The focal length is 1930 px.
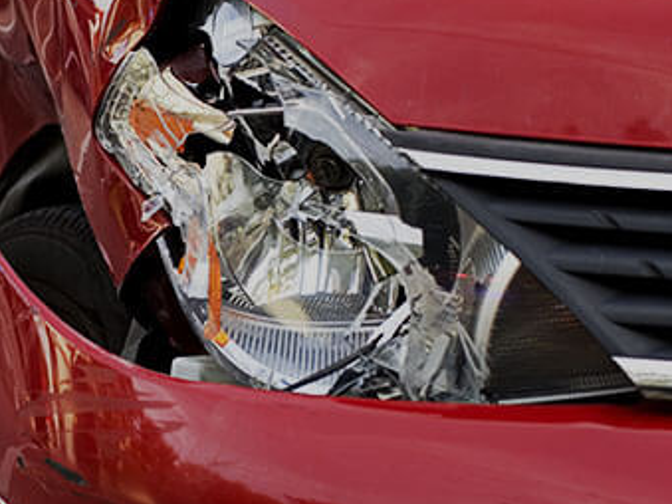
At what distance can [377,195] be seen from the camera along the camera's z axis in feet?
5.31

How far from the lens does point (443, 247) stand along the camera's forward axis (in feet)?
5.22

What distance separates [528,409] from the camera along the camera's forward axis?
151 cm

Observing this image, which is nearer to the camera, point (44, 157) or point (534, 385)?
point (534, 385)

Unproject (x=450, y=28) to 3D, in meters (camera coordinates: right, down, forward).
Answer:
(0.09, -0.18, 1.60)

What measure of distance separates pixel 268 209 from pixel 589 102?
0.98 feet

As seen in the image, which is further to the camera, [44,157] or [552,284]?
[44,157]

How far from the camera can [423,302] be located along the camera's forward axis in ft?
5.25

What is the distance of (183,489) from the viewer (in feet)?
4.90

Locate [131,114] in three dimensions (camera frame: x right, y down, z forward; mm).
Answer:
(-185, -125, 1747)

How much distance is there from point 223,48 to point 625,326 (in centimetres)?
45

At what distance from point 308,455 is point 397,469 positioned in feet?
0.22

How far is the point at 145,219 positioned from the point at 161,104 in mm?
109

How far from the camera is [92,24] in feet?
5.92

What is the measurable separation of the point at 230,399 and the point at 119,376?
0.11 m

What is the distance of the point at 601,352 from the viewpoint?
1.54 meters

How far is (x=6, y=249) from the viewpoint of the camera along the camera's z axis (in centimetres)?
190

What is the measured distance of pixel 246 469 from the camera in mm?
1482

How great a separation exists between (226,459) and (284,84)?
1.17 feet

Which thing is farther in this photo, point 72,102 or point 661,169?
point 72,102

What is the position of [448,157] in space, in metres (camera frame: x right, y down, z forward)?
(0.09, -0.07, 1.56)
